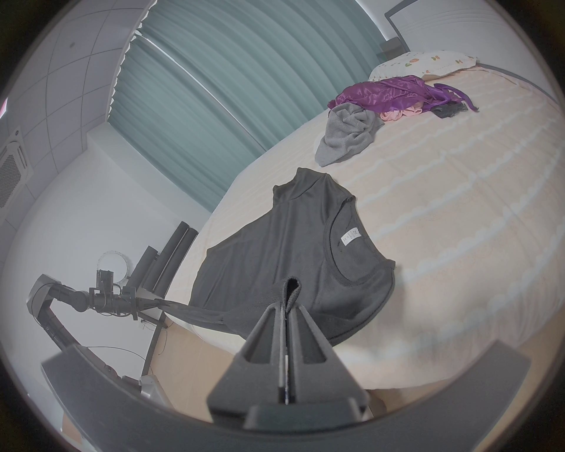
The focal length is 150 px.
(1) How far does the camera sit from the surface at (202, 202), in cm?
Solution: 240.8 cm
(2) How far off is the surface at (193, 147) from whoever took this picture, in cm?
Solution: 174.7 cm
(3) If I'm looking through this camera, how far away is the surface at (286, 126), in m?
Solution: 1.433 m
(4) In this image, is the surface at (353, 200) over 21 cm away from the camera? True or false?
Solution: True
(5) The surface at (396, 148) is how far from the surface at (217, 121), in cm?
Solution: 189.0 cm
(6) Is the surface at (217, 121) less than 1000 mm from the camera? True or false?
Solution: False
